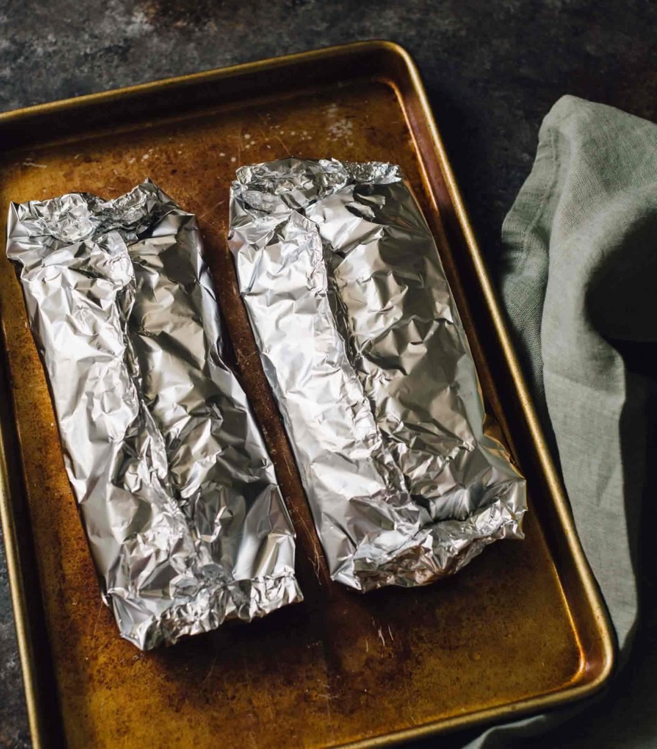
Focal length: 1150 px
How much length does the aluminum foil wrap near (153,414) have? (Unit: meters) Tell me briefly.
I make the aluminum foil wrap near (153,414) about 0.285 m.
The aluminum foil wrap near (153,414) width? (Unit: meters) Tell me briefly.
I'd put it at 0.118 m.
